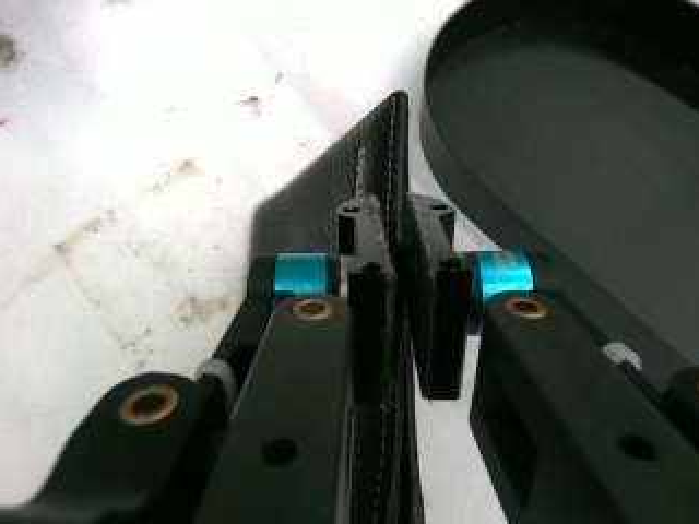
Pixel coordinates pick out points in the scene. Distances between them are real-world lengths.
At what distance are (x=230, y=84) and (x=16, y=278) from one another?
0.464 feet

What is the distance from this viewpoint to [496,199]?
0.19 m

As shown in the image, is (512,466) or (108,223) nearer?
(512,466)

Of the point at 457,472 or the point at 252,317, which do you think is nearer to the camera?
the point at 252,317

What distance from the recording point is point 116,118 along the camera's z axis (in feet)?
0.82

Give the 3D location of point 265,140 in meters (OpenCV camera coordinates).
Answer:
(-0.042, -0.061, 0.240)

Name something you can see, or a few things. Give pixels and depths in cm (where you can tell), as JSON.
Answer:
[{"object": "black oval tray", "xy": [636, 153], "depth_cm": 22.6}, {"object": "black stitched leather wallet", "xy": [328, 201]}, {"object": "stained white counter", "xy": [55, 164], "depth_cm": 23.8}]

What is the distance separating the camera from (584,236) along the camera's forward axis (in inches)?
8.27

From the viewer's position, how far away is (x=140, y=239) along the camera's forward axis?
0.22 metres

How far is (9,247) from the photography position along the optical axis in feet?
0.72

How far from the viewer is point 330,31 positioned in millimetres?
270

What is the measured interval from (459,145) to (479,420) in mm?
176

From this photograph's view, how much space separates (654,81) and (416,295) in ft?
0.75

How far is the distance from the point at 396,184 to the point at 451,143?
11.9 centimetres

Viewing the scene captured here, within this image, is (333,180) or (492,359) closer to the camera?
(492,359)

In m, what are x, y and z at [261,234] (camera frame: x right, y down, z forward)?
(-0.039, -0.012, 0.208)

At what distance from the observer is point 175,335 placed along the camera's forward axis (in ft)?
0.65

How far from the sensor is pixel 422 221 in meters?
0.10
